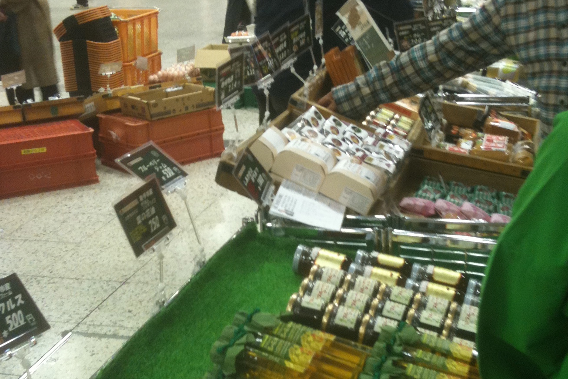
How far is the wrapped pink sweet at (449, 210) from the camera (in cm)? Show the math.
Edges: (435, 201), (468, 219)
Actual size ≈ 13.8 cm
Size in the image = √((468 − 435)² + (219 − 201)²) = 38 px
Focal length ≈ 760 px
Distance = focal length × actual size ÷ size in the image = 760 × 13.8 ÷ 38 = 276.0 cm
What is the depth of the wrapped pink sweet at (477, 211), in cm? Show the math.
Edges: (461, 205), (490, 222)
Actual size ≈ 12.2 cm
Size in the image = √((490 − 461)² + (222 − 205)²) = 34 px
Distance = focal length × actual size ÷ size in the image = 760 × 12.2 ÷ 34 = 272.7 cm
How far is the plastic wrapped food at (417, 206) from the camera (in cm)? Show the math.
Edges: (399, 204), (436, 211)
Actual size ≈ 13.6 cm
Size in the image = √((436 − 399)² + (211 − 204)²) = 38 px
Distance = focal length × actual size ÷ size in the image = 760 × 13.6 ÷ 38 = 272.0 cm
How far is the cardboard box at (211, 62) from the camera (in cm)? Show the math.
Edges: (212, 44), (212, 82)
Actual size ≈ 33.2 cm
Size in the image = 82 − 44 = 38 px
Distance = focal length × actual size ÷ size in the image = 760 × 33.2 ÷ 38 = 664.0 cm
